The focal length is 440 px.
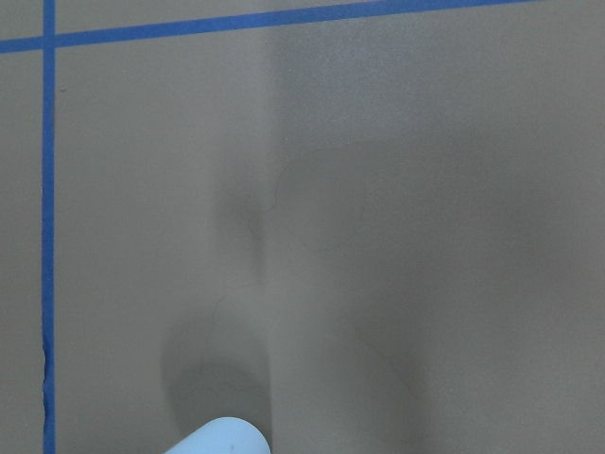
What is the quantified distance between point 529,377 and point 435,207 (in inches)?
4.88

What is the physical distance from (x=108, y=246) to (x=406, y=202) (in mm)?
217

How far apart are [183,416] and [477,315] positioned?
214 mm

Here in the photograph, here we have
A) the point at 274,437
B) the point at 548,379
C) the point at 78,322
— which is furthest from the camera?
the point at 78,322

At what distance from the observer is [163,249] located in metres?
0.32

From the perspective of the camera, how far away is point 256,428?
30.1cm

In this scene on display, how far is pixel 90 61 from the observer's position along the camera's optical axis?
1.070ft

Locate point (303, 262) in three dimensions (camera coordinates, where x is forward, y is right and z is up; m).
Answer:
(0.300, 0.001, -0.025)

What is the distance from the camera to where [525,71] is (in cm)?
28.3

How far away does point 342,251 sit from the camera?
0.973ft

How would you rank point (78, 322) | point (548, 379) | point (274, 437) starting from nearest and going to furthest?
point (548, 379) → point (274, 437) → point (78, 322)

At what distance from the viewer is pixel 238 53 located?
31.0 centimetres

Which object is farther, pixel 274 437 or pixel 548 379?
pixel 274 437

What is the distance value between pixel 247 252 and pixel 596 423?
0.25m

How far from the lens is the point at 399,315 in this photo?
29.0 centimetres

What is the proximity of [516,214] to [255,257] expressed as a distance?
175 mm

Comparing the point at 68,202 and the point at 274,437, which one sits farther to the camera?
the point at 68,202

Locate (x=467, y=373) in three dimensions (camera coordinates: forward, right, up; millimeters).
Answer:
(284, 107, -96)

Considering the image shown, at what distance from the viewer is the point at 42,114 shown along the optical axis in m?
0.33

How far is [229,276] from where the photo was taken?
0.31 metres

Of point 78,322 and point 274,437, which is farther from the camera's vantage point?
point 78,322

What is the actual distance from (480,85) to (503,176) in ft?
0.20

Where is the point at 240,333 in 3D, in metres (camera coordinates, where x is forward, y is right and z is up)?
(0.305, -0.043, -0.075)
